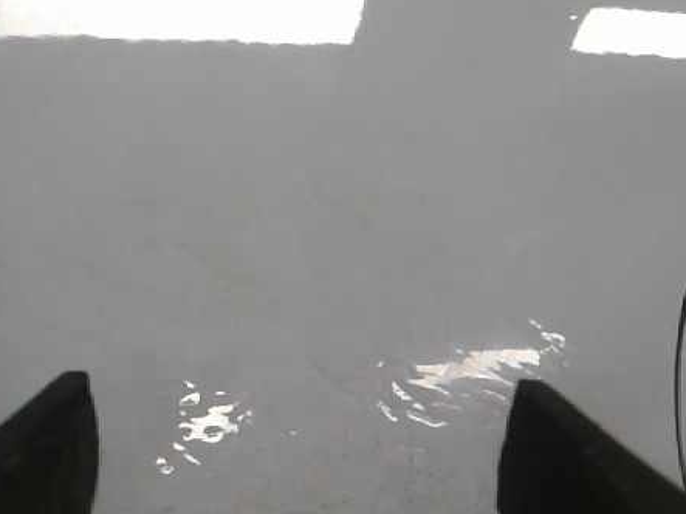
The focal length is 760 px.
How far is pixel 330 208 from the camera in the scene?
236 millimetres

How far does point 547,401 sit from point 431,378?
13.5 centimetres

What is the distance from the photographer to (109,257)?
203 millimetres

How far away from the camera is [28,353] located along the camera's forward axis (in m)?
0.19

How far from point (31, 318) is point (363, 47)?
5.23 inches

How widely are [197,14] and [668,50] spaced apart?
7.76 inches

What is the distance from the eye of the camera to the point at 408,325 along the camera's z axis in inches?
9.51

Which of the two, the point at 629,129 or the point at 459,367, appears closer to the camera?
the point at 459,367

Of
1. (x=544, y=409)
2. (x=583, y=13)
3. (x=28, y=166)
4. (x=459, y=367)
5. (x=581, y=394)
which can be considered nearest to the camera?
(x=544, y=409)

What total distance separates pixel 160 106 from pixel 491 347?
0.426ft

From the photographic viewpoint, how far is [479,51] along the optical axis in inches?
10.63

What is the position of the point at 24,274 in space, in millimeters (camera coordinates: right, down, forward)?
(-82, 5, 193)

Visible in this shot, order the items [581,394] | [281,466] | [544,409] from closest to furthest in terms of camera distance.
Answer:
1. [544,409]
2. [281,466]
3. [581,394]

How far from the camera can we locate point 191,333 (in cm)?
21.1

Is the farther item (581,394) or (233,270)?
(581,394)

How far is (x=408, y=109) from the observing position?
0.25 m

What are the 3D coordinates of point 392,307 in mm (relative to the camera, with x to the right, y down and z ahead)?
(15, 16, 240)

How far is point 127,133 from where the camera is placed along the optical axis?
8.26 inches

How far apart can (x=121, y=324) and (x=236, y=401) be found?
0.04 meters

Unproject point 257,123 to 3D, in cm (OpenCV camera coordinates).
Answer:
(-2.6, -4.1, 22.8)

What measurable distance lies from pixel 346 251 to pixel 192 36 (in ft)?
0.26

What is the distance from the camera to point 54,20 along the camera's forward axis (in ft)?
0.67

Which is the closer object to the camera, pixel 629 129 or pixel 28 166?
pixel 28 166
